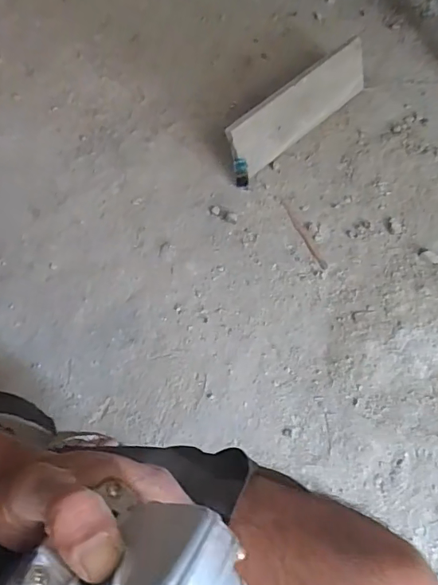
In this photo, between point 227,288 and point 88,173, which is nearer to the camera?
point 227,288

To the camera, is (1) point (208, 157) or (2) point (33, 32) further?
(2) point (33, 32)

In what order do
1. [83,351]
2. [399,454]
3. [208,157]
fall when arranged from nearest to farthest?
[399,454]
[83,351]
[208,157]

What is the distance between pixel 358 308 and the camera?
0.718 metres

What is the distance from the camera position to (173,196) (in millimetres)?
796

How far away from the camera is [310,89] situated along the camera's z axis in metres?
0.804

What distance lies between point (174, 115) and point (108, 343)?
46.9 cm

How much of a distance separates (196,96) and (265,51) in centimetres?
18.9

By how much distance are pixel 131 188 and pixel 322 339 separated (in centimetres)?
41.6

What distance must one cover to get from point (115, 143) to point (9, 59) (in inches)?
12.52

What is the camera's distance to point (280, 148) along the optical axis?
836 mm

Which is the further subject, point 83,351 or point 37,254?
point 37,254

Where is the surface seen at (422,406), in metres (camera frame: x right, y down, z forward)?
(0.287, 0.161, 0.645)

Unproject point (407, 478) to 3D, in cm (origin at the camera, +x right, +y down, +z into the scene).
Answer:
(24.9, 24.6, 60.5)

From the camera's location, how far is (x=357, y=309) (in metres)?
0.716

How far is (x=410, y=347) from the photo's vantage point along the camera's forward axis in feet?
2.232

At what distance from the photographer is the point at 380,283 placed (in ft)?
2.407

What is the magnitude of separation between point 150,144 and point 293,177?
0.272m

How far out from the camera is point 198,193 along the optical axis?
800 mm

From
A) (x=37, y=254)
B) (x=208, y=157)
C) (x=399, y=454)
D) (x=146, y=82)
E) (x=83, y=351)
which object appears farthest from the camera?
(x=146, y=82)

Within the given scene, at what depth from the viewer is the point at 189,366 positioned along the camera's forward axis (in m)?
0.674

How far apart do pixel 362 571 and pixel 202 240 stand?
0.575 meters

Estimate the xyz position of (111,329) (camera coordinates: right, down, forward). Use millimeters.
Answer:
(-163, 57, 697)
